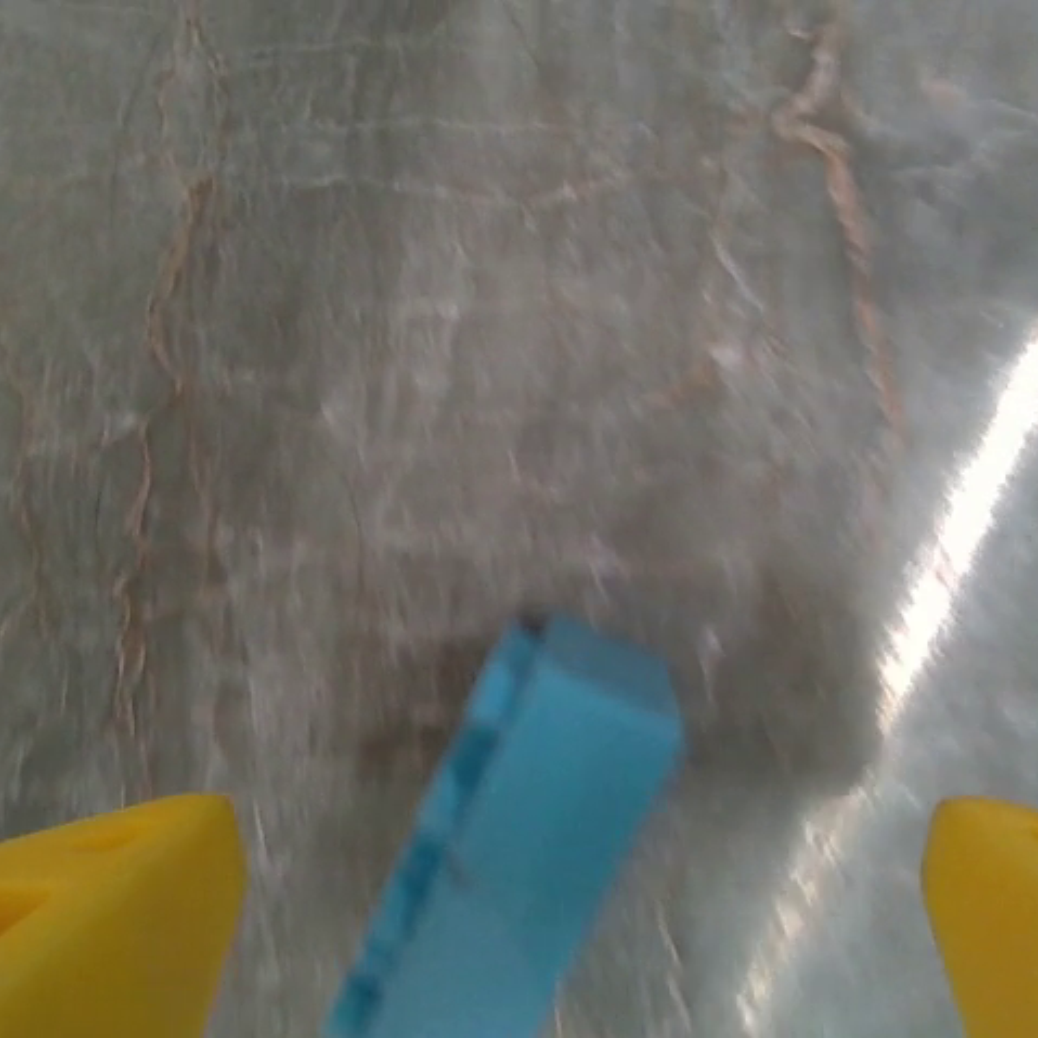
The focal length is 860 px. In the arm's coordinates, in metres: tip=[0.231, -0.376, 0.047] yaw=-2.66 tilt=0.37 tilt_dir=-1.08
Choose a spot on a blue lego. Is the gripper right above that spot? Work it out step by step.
Blue lego: pixel (534, 857)
Spot straight below the gripper: (582, 808)
Gap right in the image ≈ -0.005 m
Gap up in the image ≈ -0.006 m
Image right, in the arm's axes = (cos(yaw), sin(yaw)) = (cos(-2.66), sin(-2.66)) = (-0.886, -0.463)
Image up, in the arm's axes = (-sin(yaw), cos(yaw)) = (0.463, -0.886)
Move = gap right × image right + gap up × image up = -0.005 × (-0.886, -0.463) + (-0.006) × (0.463, -0.886) = (0.002, 0.008) m
New position = tip + move = (0.231, -0.376) + (0.002, 0.008) = (0.233, -0.368) m
Length of the move = √(0.002² + 0.008²) = 0.008 m
Lined up (within 0.02 m)? 0.008 < 0.02, so yes
